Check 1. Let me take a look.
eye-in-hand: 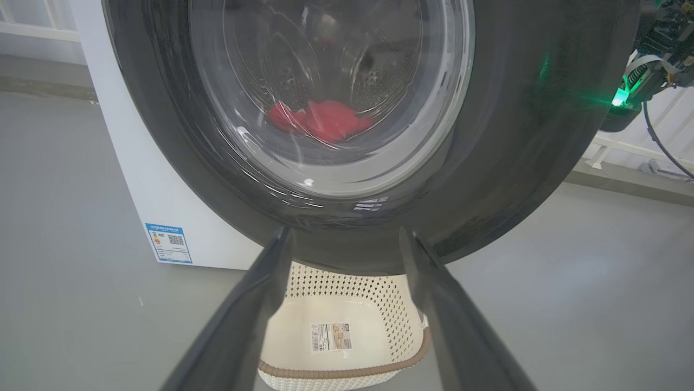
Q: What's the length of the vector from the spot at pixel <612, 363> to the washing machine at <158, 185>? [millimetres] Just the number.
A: 1037
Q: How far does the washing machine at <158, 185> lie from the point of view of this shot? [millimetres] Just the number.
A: 431
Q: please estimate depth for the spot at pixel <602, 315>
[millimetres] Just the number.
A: 678
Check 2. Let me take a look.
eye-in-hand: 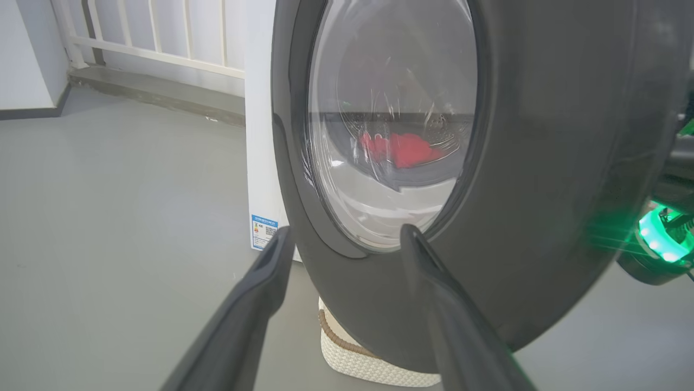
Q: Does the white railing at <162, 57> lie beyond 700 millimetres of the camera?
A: yep
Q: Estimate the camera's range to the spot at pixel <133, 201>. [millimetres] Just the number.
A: 773
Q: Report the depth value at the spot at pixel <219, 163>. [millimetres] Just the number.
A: 988
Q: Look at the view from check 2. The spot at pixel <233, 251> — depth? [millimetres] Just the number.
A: 697
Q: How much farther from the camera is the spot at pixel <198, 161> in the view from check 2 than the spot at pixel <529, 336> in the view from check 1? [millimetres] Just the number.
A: 372
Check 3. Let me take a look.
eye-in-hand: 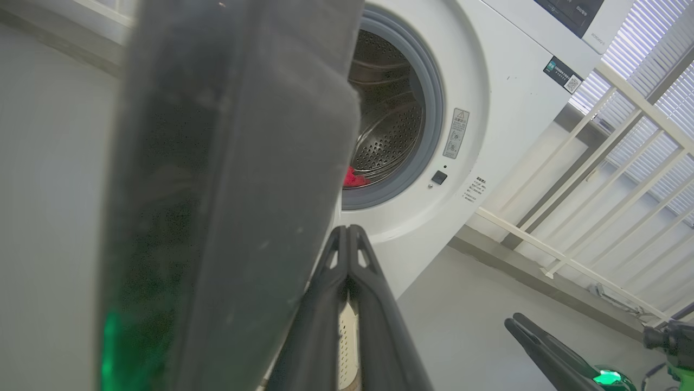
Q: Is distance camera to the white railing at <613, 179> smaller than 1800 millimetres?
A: yep
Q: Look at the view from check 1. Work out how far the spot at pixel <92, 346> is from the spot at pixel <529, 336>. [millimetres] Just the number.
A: 897
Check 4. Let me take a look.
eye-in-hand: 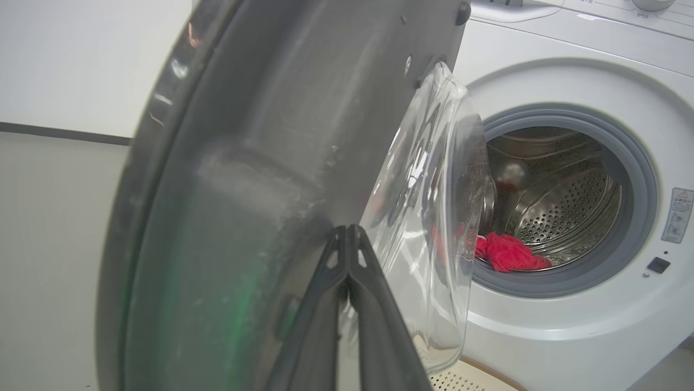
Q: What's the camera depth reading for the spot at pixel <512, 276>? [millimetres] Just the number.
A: 522
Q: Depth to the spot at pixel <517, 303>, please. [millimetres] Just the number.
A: 504
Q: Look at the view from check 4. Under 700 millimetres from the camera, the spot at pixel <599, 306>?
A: yep
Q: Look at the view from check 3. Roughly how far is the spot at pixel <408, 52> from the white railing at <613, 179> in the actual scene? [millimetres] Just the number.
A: 1328
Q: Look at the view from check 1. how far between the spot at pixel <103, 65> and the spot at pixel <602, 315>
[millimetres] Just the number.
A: 1167
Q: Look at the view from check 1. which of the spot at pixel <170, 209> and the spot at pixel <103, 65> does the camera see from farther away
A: spot at pixel <170, 209>
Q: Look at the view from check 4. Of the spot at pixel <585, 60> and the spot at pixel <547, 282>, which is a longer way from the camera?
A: spot at pixel <547, 282>
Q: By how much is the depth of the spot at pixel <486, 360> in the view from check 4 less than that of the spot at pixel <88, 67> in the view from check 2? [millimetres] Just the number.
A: 647
